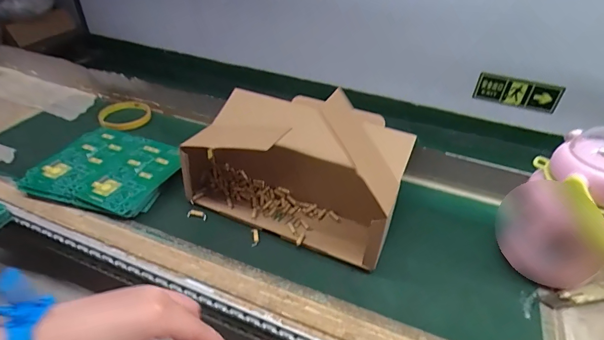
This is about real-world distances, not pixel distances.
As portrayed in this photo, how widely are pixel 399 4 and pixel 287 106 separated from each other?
99.7cm

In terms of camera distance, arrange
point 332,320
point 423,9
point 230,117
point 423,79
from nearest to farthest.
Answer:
point 332,320 < point 230,117 < point 423,9 < point 423,79

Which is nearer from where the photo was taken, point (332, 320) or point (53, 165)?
point (332, 320)

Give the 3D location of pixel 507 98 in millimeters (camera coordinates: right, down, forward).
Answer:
(946, -329, 1747)

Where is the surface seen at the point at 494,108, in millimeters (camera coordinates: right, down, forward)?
(915, -291, 1802)

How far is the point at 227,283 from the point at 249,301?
3.3cm

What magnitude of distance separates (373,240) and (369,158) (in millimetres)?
150

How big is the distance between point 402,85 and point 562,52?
0.717m

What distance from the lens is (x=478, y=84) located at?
173.7cm

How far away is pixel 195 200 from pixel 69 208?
0.528 ft

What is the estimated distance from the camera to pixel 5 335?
0.281 metres

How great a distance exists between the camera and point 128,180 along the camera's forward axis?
1.700 feet

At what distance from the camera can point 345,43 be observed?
1404 millimetres

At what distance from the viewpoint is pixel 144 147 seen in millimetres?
582

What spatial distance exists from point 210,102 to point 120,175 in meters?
0.210

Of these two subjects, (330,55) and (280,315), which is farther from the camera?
(330,55)

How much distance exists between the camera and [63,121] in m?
0.683

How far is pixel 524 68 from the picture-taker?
1.745m

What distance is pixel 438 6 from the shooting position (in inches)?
56.32

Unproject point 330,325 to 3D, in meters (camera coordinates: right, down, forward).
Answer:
(0.029, 0.156, 0.382)

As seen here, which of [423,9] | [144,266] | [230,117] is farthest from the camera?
[423,9]

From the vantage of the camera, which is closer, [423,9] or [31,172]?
[31,172]

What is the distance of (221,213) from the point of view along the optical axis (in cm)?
49.6
